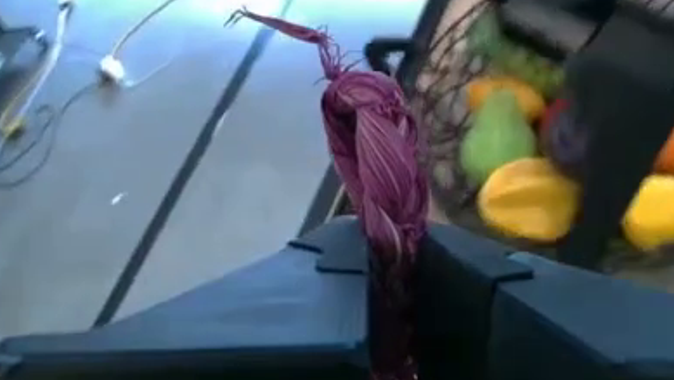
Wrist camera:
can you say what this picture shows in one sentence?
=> a dark gripper is holding a twisted bundle of purple strands, with some colourful fruit-like things on the right and cables on a grey surface to the left.
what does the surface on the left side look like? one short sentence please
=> it's a smooth, shiny grey surface with a dark line running across it.
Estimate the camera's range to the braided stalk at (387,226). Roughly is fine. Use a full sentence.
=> Relative to the camera, the braided stalk at (387,226) sits at a depth of 0.1 meters.
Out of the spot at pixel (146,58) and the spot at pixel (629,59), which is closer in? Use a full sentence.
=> When the spot at pixel (146,58) and the spot at pixel (629,59) are compared by distance to the camera, the closer is the spot at pixel (629,59).
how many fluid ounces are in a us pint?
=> 16 fluid ounces
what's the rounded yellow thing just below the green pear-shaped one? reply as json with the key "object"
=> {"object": "a piece of yellow fruit, maybe a toy one"}
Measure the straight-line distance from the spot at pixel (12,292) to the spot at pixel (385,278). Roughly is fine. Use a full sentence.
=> The Euclidean distance from the spot at pixel (12,292) to the spot at pixel (385,278) measures 2.4 meters.
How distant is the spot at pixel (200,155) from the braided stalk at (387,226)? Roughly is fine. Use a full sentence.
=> The spot at pixel (200,155) lies at a distance from the braided stalk at (387,226) of about 2.1 meters.
